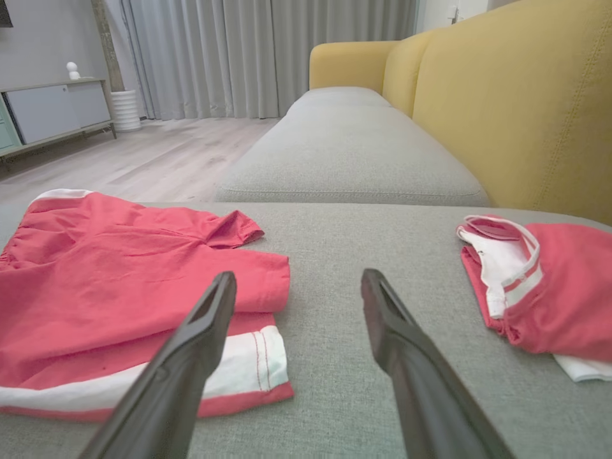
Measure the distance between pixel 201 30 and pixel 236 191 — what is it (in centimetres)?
341.9

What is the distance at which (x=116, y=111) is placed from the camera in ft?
9.447

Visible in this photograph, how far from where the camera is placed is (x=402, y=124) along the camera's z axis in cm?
101.9

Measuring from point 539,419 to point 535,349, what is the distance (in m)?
0.042

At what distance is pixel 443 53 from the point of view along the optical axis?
1086 millimetres

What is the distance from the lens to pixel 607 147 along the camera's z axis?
469 millimetres

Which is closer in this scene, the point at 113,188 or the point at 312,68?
the point at 113,188

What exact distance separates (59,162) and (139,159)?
1.918 ft

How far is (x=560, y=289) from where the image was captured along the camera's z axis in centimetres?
21.9

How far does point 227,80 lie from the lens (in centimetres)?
346.8

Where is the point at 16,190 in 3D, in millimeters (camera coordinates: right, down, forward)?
(-1562, -212, 1616)

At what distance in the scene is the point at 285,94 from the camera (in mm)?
3474

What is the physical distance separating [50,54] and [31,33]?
175mm

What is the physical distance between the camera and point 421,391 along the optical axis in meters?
0.062

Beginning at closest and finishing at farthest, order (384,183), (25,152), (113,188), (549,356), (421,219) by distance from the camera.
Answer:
1. (549,356)
2. (421,219)
3. (384,183)
4. (113,188)
5. (25,152)

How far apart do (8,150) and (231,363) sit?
2456 mm

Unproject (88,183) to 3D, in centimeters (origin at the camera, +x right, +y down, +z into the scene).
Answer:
(-119.6, -25.6, 169.5)

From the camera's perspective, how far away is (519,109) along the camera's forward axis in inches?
22.75

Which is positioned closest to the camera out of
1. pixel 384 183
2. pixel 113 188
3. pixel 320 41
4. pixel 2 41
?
pixel 384 183

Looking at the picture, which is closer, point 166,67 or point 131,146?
point 131,146

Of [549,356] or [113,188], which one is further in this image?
[113,188]

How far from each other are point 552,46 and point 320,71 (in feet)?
7.594

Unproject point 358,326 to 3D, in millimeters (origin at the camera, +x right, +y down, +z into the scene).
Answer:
(37, 68, 217)
